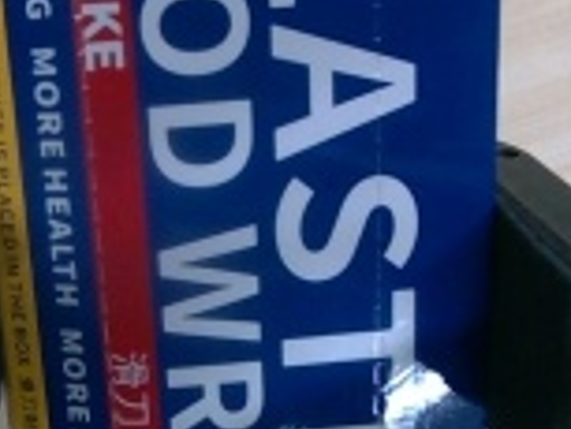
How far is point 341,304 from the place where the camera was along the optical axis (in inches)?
3.51

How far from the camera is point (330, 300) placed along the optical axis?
0.291 ft

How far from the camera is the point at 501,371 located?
92mm

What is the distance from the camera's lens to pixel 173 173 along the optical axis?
3.19 inches

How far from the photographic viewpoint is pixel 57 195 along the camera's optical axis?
80 millimetres

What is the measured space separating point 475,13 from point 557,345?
0.032m

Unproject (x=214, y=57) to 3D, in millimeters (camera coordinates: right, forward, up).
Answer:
(-7, 78, 15)

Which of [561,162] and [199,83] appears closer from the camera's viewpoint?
[199,83]

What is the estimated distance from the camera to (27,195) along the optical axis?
0.080 m

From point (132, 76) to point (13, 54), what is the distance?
0.039 feet

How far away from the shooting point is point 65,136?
3.08 inches

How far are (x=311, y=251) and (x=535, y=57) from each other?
0.704 ft

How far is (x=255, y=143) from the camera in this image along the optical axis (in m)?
0.082

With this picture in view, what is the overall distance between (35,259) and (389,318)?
0.125 ft

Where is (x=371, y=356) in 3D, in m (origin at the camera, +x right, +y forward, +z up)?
(0.009, 0.092, -0.015)

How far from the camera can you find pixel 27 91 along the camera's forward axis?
76 mm

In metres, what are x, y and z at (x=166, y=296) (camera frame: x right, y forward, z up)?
(-0.013, 0.085, -0.009)
